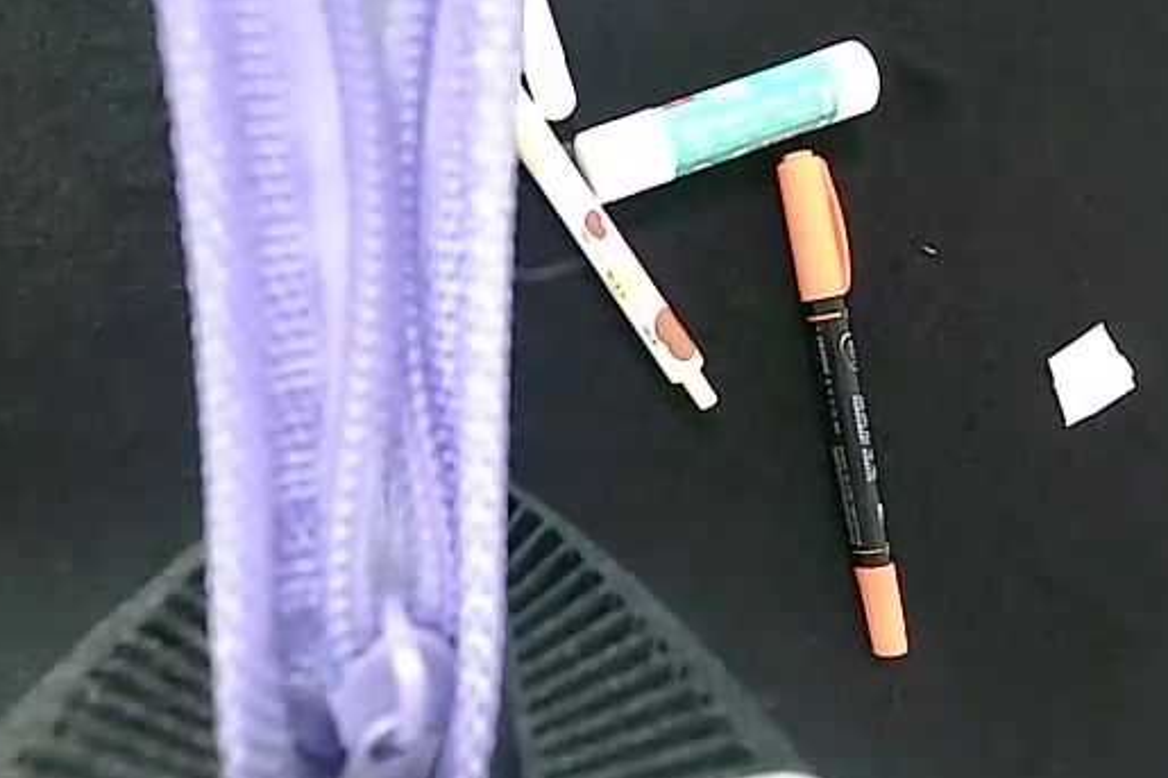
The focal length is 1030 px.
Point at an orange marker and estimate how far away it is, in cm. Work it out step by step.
Location: (813, 205)
Edges: (802, 153), (894, 655)
Span in the image = sqrt((894 - 802)^2 + (655 - 153)^2) = 510 px
Actual span: about 13.8 cm
Distance = focal length * actual span / span in the image = 1030 * 13.8 / 510 = 27.9 cm
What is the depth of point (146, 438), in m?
0.265
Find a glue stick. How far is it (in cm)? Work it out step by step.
Location: (649, 148)
Edges: (583, 171), (876, 68)
Span in the image = sqrt((876 - 583)^2 + (171 - 68)^2) = 311 px
Actual span: about 8.1 cm
Distance = focal length * actual span / span in the image = 1030 * 8.1 / 311 = 26.8 cm
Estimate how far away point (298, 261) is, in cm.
9.3
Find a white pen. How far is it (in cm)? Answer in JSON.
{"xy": [665, 336], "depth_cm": 27.3}
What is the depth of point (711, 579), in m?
0.280
